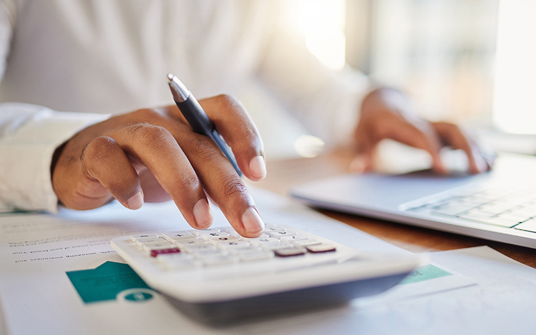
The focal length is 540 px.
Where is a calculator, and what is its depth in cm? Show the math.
Position in the image: (256, 270)
Edge pixels: (114, 248), (419, 264)
Size in the image = sqrt((419 - 114)^2 + (264 - 248)^2) = 305 px
Actual size ≈ 14.5 cm
Distance from the camera = focal length * actual size / size in the image = 540 * 14.5 / 305 = 25.7 cm
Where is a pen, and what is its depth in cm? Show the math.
Position in the image: (198, 117)
Edge pixels: (167, 74), (241, 175)
Size in the image = sqrt((241 - 167)^2 + (175 - 74)^2) = 125 px
Actual size ≈ 8.5 cm
Distance from the camera = focal length * actual size / size in the image = 540 * 8.5 / 125 = 36.7 cm
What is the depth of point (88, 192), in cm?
40.9
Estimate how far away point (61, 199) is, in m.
0.430
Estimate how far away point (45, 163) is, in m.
0.432
